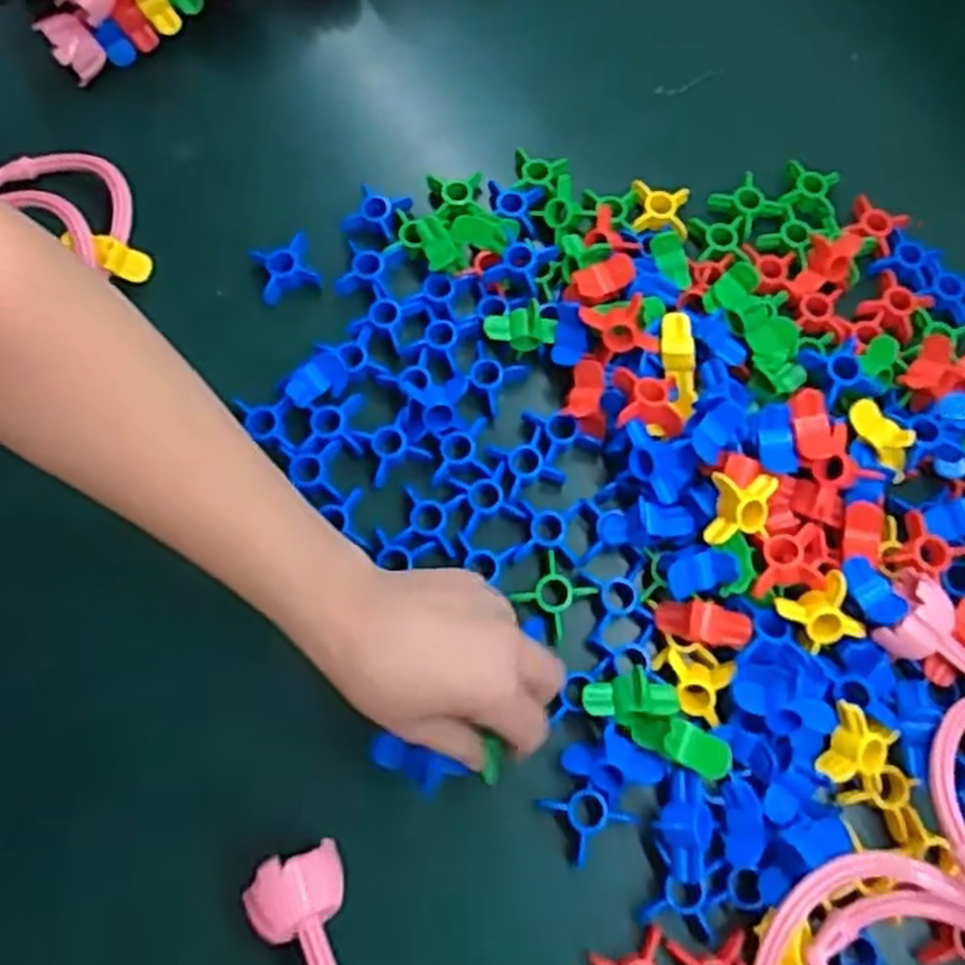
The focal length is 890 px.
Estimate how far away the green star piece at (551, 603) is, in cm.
54.5
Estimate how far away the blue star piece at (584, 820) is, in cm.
50.6
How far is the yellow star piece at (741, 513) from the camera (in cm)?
53.2
